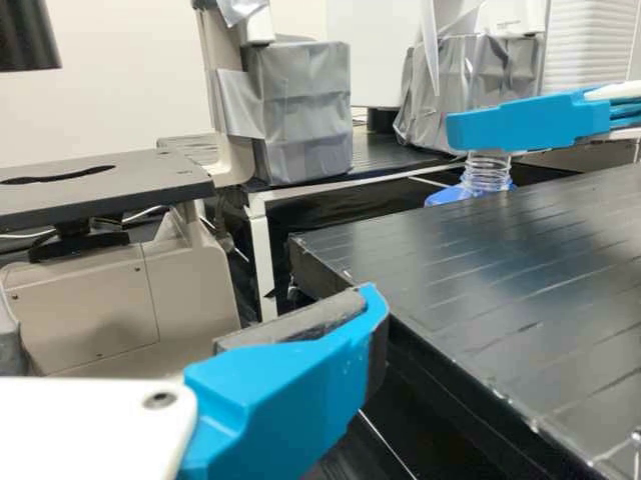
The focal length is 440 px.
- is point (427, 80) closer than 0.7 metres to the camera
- Yes.
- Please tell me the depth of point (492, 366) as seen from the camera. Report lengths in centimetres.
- Estimated at 14.1 centimetres.
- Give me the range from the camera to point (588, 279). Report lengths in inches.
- The camera is 7.5 inches from point (588, 279).
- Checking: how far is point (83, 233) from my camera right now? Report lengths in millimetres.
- Depth: 357 millimetres.
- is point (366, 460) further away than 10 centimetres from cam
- Yes.
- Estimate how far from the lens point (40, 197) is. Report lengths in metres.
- It's roughly 0.290 metres from the lens.
